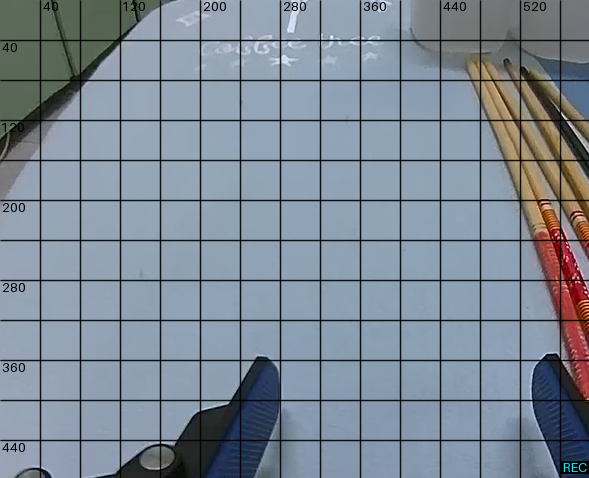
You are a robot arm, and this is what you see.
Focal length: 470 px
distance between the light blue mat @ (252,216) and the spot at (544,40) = 240 millimeters
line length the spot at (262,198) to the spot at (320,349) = 78 millimeters
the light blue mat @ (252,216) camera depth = 196 millimeters
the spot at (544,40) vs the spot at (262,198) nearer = The spot at (262,198)
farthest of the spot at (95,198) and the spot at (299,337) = The spot at (95,198)
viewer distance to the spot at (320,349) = 150 millimeters
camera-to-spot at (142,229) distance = 200 millimeters
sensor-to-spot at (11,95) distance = 1229 millimeters
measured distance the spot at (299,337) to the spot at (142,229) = 90 millimeters
